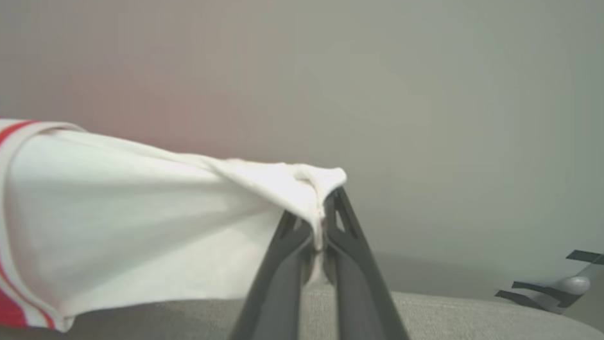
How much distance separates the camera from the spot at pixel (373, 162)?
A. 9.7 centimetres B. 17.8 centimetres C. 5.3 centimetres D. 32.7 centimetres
D.
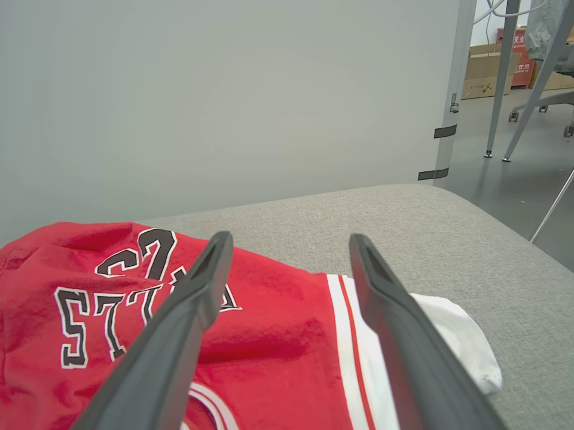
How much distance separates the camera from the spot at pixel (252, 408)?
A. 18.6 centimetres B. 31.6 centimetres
A.
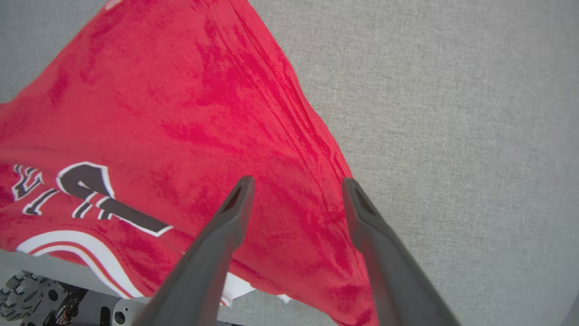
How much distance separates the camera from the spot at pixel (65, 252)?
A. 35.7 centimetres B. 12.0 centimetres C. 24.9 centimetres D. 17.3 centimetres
D.
